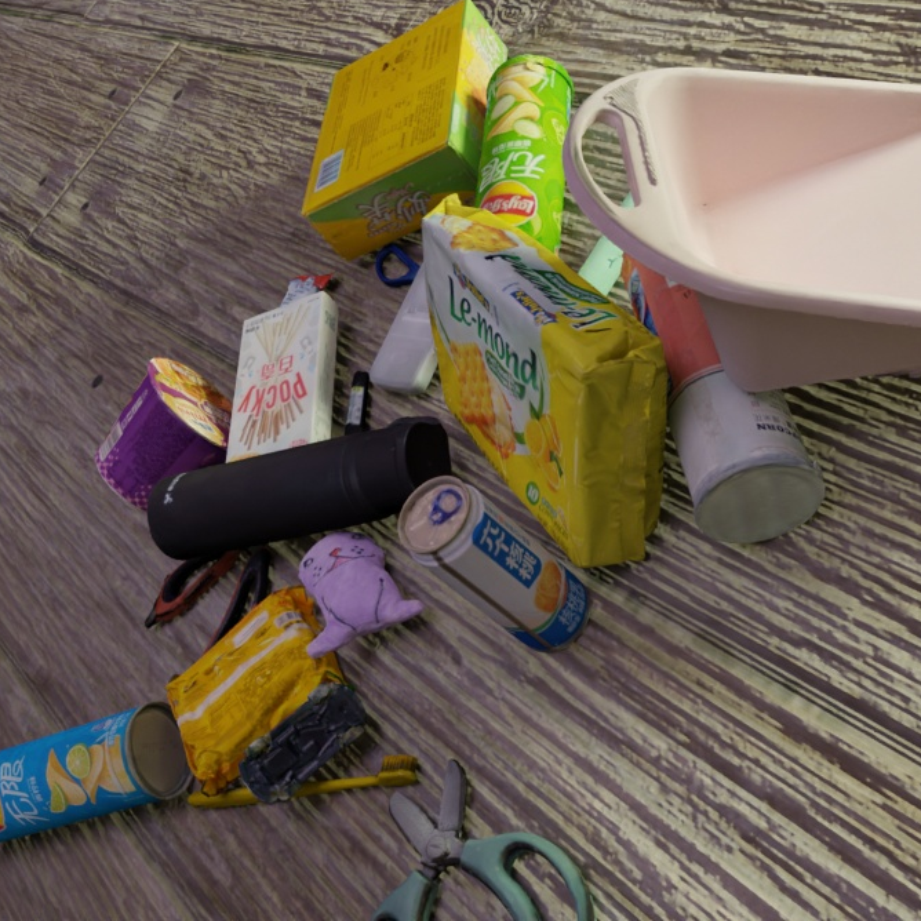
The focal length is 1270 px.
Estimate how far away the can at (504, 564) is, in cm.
74.6
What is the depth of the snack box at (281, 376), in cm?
103.8
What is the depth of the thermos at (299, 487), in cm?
94.1
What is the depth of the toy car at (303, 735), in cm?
81.8
